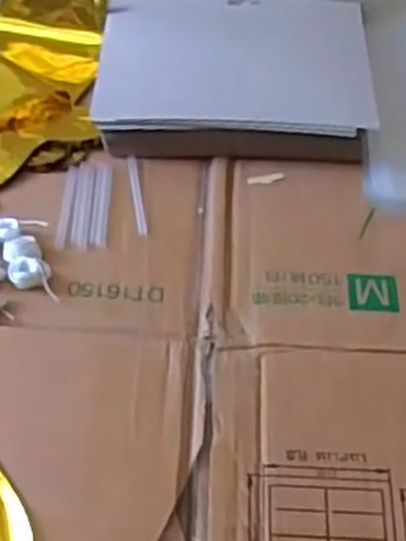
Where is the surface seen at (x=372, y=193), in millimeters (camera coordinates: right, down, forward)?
(124, -54, 606)

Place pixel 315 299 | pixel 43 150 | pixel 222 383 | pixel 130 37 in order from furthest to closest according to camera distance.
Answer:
pixel 130 37 → pixel 43 150 → pixel 315 299 → pixel 222 383

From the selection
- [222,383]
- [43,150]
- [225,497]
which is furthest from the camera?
[43,150]

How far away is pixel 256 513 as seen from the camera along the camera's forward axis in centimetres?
43.2

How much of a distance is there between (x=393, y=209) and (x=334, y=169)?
0.190 feet

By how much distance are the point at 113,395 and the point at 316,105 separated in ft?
0.989

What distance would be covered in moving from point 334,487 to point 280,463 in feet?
0.111

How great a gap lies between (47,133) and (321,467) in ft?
1.127

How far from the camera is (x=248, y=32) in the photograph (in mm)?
711

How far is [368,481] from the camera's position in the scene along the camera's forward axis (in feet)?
1.465

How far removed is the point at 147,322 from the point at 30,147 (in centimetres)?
19.1

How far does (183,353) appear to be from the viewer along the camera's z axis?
504 millimetres

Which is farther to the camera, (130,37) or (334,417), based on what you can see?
(130,37)

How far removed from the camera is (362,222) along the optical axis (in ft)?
1.931

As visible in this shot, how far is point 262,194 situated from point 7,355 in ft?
0.749

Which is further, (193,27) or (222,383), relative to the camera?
(193,27)

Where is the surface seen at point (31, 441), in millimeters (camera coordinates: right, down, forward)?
(-101, 99, 454)

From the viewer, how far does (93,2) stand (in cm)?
70.8

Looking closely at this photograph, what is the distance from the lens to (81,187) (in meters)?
0.606

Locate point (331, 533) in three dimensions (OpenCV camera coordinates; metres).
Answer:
(0.072, 0.145, 0.424)

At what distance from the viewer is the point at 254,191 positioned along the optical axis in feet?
2.012

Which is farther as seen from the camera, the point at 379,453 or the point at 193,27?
the point at 193,27

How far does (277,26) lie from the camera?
0.715 metres
